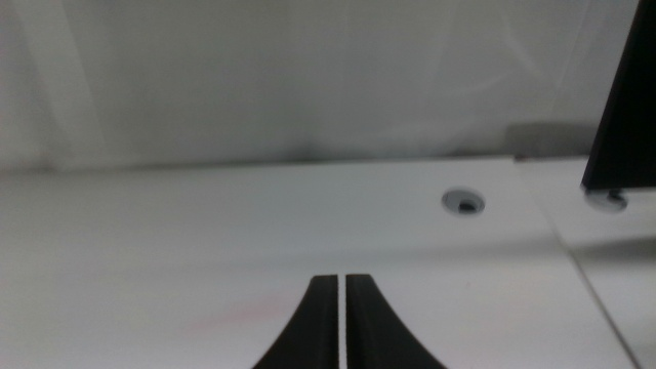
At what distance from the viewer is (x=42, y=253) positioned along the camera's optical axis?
0.572 m

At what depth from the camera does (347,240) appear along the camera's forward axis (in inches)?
22.93

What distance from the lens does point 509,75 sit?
0.688m

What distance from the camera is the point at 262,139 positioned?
2.292 feet

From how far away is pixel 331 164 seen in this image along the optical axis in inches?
27.90

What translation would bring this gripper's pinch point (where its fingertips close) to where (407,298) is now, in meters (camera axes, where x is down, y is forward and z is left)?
(0.091, 0.391, -0.088)

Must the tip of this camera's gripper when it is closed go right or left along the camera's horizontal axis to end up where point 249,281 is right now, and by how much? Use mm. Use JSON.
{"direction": "left", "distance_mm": 89}

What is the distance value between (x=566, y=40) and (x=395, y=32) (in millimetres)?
258

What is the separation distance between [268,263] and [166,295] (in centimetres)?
11.8

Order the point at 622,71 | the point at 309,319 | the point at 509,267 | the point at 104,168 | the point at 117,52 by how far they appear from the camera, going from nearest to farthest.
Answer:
1. the point at 309,319
2. the point at 622,71
3. the point at 509,267
4. the point at 117,52
5. the point at 104,168

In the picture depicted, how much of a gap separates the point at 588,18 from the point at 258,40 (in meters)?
0.461

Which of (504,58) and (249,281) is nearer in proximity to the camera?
(249,281)

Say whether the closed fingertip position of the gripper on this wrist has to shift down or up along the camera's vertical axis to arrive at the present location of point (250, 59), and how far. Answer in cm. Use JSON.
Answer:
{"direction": "up", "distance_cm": 20.0}

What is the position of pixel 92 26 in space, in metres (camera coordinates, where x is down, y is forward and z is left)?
(-0.194, 0.560, 0.275)

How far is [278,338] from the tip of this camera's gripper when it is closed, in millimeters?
37

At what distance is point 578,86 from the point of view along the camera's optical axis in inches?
28.28

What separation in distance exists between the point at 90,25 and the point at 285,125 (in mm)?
278

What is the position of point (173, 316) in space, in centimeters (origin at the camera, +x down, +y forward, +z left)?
(13.8, 49.8, 15.8)

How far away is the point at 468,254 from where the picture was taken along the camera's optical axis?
56.1 cm

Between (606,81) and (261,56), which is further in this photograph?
(606,81)

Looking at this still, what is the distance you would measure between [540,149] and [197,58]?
57.1 centimetres

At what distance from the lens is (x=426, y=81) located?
673 millimetres

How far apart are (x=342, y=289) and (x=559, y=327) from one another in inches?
9.13

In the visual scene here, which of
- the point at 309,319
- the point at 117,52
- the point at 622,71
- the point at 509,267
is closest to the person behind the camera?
the point at 309,319

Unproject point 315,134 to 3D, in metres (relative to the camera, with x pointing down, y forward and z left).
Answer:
(-0.080, 0.705, 0.009)

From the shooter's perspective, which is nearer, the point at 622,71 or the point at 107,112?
the point at 622,71

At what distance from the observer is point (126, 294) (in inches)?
20.53
